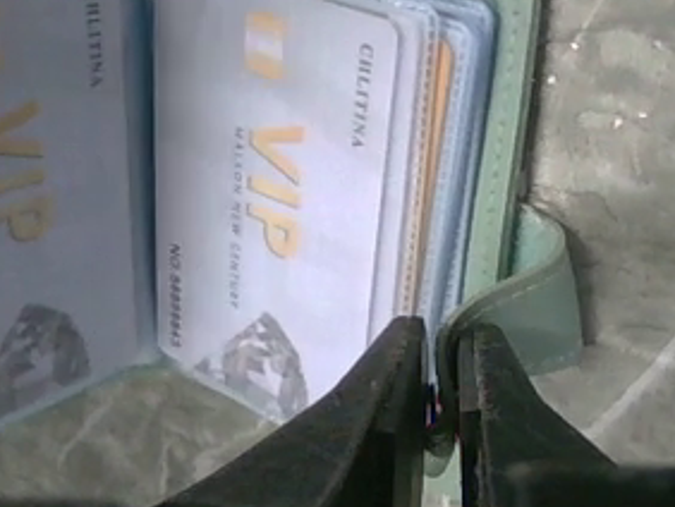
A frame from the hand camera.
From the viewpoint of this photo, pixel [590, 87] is 0.14 meters away.
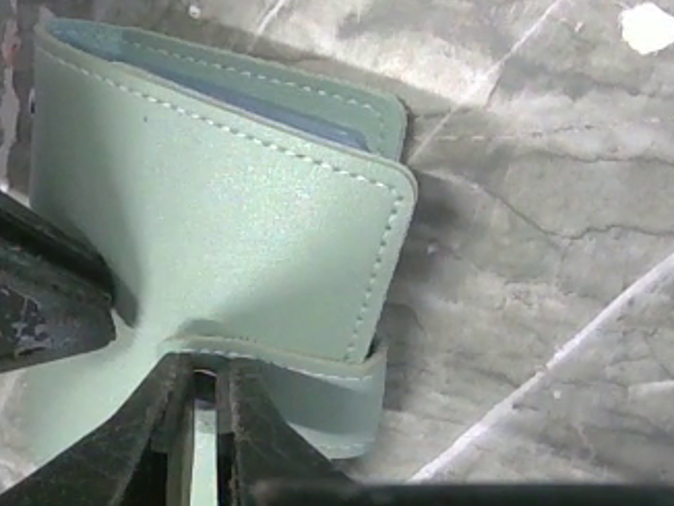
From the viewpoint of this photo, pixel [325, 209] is 0.13 meters away.
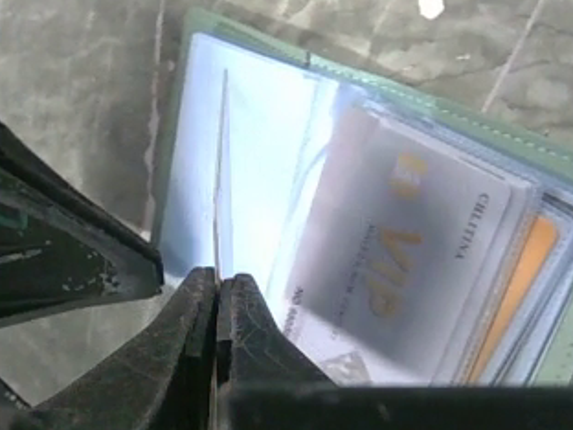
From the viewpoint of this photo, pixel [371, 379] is 0.20 meters away.
